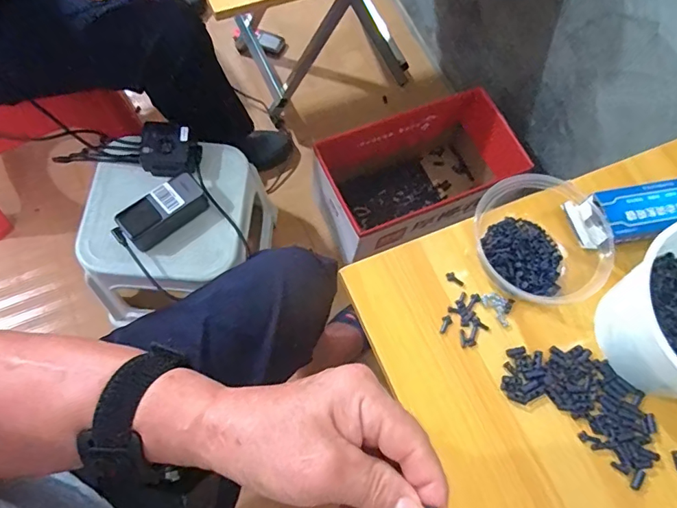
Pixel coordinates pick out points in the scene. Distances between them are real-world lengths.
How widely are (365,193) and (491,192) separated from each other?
61.4cm

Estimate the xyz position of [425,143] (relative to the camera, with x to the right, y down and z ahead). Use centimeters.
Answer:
(19.4, -24.6, 106.2)

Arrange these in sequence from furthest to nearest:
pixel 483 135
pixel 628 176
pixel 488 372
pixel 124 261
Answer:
1. pixel 483 135
2. pixel 124 261
3. pixel 628 176
4. pixel 488 372

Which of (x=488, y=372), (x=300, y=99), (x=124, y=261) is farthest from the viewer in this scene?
(x=300, y=99)

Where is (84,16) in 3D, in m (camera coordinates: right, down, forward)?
(-0.379, -0.355, 0.714)

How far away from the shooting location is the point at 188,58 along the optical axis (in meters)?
0.83

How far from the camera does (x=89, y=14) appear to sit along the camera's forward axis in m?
0.72

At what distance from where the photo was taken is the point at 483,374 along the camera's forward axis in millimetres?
469

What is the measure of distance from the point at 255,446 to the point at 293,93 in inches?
40.98

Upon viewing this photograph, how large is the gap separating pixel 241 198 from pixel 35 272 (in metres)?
0.57

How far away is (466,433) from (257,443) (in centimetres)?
28.2

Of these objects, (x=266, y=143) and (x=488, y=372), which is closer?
(x=488, y=372)

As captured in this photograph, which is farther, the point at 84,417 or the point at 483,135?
the point at 483,135

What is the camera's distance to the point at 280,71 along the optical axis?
4.094ft

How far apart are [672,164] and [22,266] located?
3.966 ft

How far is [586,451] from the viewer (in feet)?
1.47

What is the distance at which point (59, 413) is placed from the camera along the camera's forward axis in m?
0.25

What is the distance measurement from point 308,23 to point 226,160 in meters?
0.60

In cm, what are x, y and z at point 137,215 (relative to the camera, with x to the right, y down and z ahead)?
(-30.9, -6.0, 73.5)

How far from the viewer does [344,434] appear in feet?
0.76

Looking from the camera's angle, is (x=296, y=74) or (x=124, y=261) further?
(x=296, y=74)

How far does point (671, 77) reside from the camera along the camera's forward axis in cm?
71.4

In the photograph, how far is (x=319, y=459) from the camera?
0.22 metres
